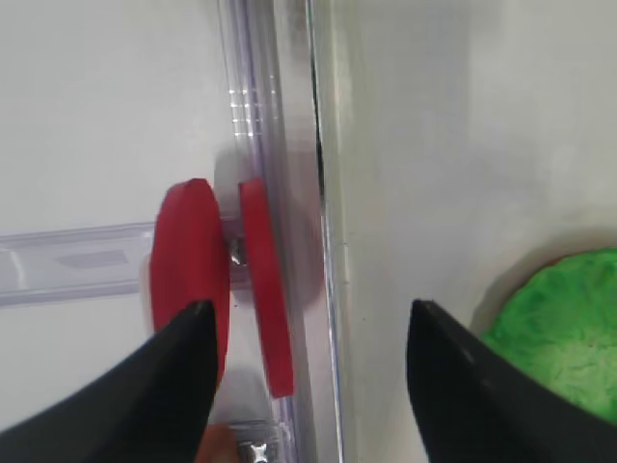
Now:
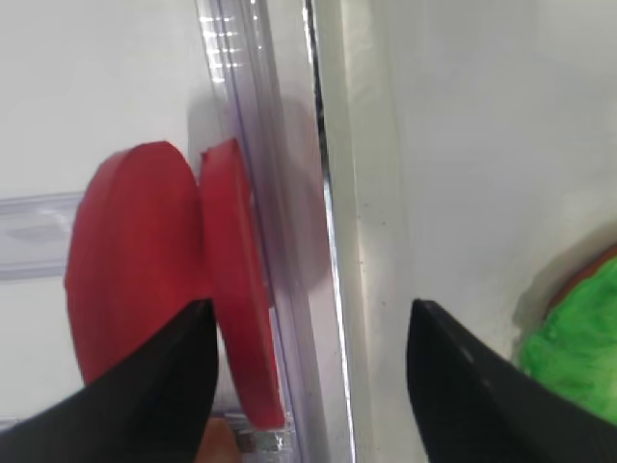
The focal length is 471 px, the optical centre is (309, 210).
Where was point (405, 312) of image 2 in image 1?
[383, 326]
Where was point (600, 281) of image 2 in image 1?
[530, 290]
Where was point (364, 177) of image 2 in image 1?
[350, 212]
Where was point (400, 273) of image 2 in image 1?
[378, 292]
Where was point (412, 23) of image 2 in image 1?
[383, 100]
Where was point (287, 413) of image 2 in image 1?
[284, 423]
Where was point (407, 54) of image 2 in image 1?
[380, 121]
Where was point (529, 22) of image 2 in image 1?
[465, 101]
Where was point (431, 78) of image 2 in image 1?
[398, 138]
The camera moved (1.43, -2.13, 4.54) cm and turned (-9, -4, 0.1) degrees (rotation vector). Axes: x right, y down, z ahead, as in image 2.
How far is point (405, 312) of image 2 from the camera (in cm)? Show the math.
In image 1: (383, 326)
Lens distortion: small
Without the rotation = (383, 326) rotated by (9, 4, -0.1) degrees = (415, 251)
Disparity in y = 251 - 312 = -61 px
Pixels from centre = 251 - 210 = 41 px
Depth = (focal length * move down - pixels from centre * move ahead) / disparity = (471 * (-2.13) - 41 * 4.54) / (-61) = (-1003.23 - 186.14) / (-61) = -1189.37 / (-61) = 19.5 cm
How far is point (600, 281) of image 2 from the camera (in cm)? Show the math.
In image 1: (530, 290)
Lens distortion: small
Without the rotation = (530, 290) rotated by (9, 4, -0.1) degrees = (568, 216)
Disparity in y = 216 - 281 = -65 px
Pixels from centre = 216 - 210 = 6 px
Depth = (focal length * move down - pixels from centre * move ahead) / disparity = (471 * (-2.13) - 6 * 4.54) / (-65) = (-1003.23 - 27.24) / (-65) = -1030.47 / (-65) = 15.9 cm
